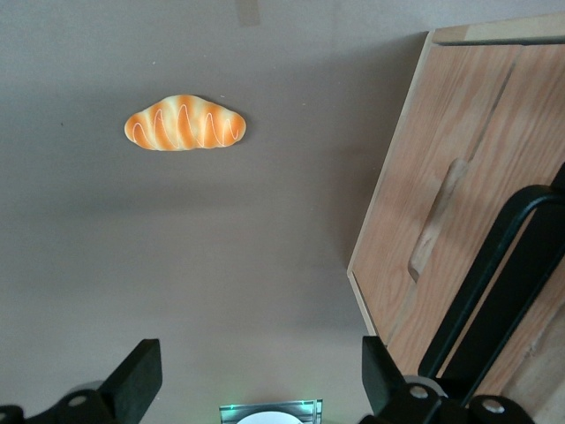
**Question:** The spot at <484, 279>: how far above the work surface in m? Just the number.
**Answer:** 0.268

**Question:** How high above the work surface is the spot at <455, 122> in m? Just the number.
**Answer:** 0.123

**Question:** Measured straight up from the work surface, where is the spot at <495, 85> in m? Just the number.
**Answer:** 0.156

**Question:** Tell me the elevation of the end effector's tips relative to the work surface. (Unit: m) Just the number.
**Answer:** 0.304

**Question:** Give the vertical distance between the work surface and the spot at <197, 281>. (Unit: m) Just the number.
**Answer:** 0.000

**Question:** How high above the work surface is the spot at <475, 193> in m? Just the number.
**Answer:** 0.189

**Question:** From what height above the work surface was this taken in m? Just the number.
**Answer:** 0.430

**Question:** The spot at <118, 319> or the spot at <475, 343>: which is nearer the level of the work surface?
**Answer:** spot at <118, 319>

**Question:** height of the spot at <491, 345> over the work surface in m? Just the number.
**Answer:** 0.269

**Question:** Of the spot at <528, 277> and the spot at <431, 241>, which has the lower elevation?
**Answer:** spot at <431, 241>

